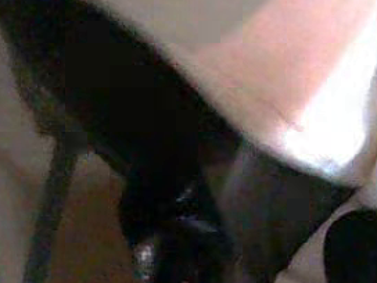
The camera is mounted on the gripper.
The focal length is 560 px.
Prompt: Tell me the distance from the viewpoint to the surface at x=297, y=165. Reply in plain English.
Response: The picture puts the surface at x=297, y=165 at a depth of 8.1 cm.

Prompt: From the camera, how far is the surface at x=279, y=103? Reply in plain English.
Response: The surface at x=279, y=103 appears at a camera distance of 7.7 cm.

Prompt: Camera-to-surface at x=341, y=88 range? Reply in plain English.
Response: Measured from the camera, the surface at x=341, y=88 is 7.4 cm away.

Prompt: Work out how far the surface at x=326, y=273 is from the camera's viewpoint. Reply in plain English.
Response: The distance from the camera to the surface at x=326, y=273 is 9.2 cm.

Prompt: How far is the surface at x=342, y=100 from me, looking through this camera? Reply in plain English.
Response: The distance from the camera to the surface at x=342, y=100 is 7.5 cm.

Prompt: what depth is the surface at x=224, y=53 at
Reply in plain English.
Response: Seen from the camera, the surface at x=224, y=53 lies at a depth of 7.8 cm.

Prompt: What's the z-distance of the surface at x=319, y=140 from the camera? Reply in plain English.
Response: The distance between the lens and the surface at x=319, y=140 is 7.7 cm.

